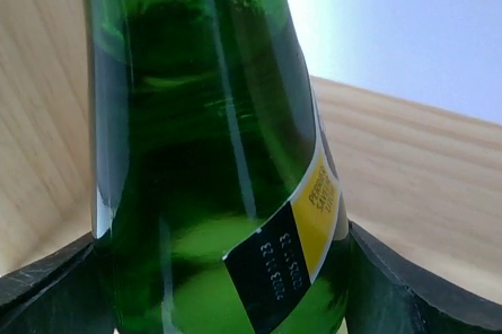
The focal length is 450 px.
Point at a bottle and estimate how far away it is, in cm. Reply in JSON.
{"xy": [221, 222], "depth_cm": 8.8}
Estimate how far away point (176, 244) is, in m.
0.09
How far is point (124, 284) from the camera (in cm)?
10.0
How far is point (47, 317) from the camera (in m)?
0.09
